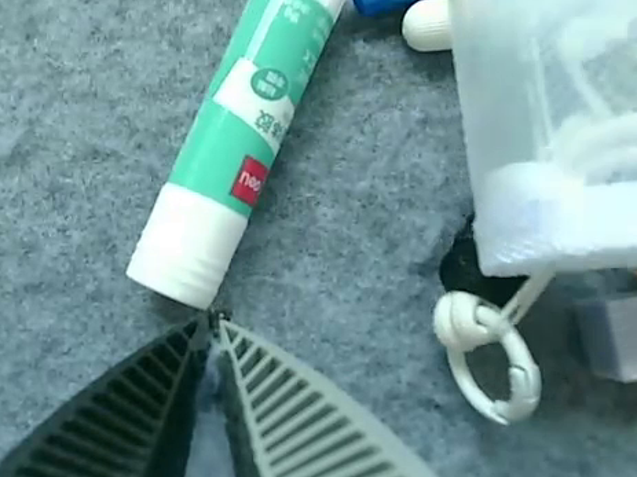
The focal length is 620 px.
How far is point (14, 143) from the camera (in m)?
0.153
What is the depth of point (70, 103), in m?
0.152
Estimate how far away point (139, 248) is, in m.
0.130
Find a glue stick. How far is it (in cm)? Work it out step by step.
Pixel: (198, 219)
Edges: (204, 100), (284, 135)
Apparent span = sqrt((284 - 204)**2 + (135 - 100)**2) = 87 px
Real span ~ 1.8 cm
Depth = focal length * real span / apparent span = 620 * 1.8 / 87 = 12.8 cm
